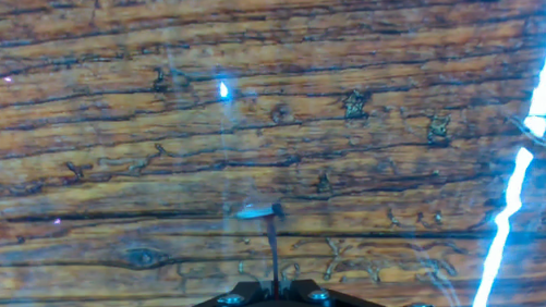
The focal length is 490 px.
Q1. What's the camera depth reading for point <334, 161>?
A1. 422mm.

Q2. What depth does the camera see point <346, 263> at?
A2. 477mm.

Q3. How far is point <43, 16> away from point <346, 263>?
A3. 333mm.

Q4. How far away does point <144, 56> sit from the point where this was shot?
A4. 366mm.

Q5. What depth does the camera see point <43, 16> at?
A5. 347mm.

